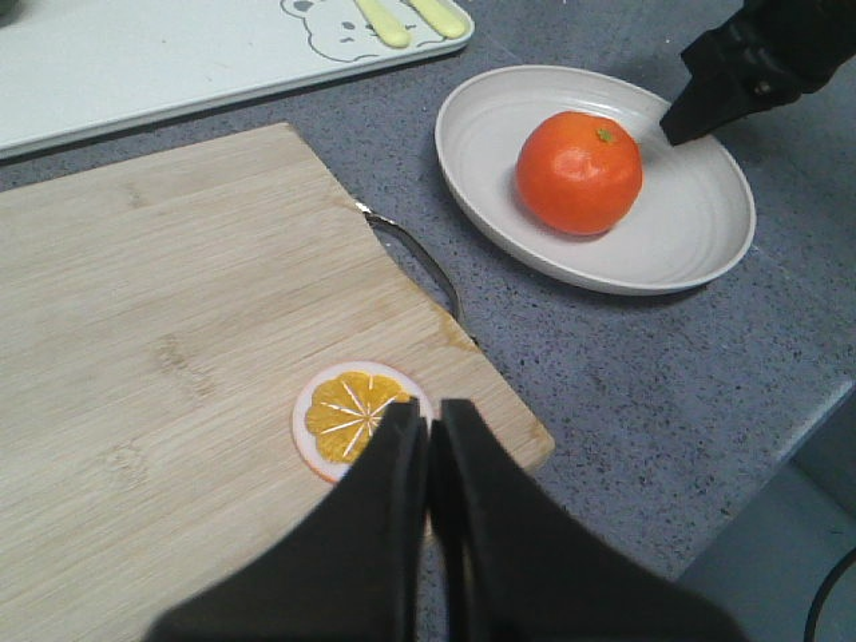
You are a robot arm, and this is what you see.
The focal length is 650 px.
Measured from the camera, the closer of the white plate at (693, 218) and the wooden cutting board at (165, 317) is the wooden cutting board.
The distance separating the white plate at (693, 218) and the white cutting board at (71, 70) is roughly 39.2 centimeters.
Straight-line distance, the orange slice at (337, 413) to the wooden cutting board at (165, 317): 8.8 centimeters.
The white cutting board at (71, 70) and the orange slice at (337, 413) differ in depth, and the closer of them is the orange slice.
